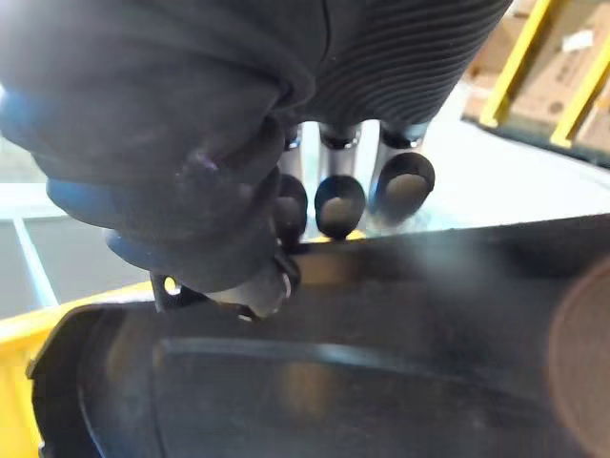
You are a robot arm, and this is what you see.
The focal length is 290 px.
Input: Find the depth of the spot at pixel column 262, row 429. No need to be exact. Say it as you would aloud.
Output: one hundred twenty-two millimetres
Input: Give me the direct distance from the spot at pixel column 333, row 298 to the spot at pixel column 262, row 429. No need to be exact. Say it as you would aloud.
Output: sixty-five millimetres
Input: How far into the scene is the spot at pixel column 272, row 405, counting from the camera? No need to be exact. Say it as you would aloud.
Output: one hundred eighteen millimetres
